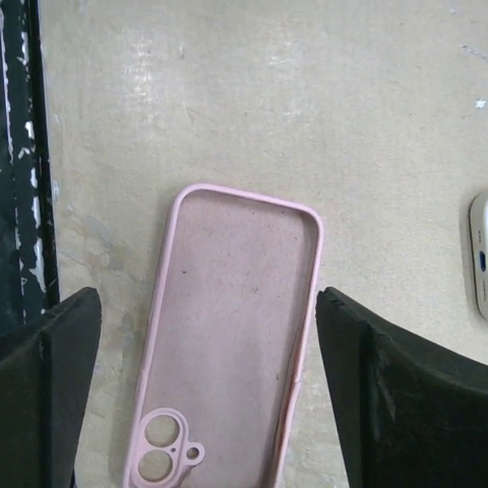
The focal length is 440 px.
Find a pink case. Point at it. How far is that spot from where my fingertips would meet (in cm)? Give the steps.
Where the fingertips would meet: at (208, 296), depth ≈ 15.0 cm
Pink case: at (242, 243), depth ≈ 21.6 cm
Ahead = object depth - fingertip depth = 21.6 - 15.0 = 6.6 cm
Right of the fingertips ≈ 1.6 cm
Down from the fingertips ≈ -1.9 cm
Distance = sqrt(ahead^2 + right^2 + down^2) = sqrt(6.6^2 + 1.6^2 + (-1.9)^2) = 7.1 cm
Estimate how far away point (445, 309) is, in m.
0.24
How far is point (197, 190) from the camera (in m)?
0.21
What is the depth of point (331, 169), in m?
0.23
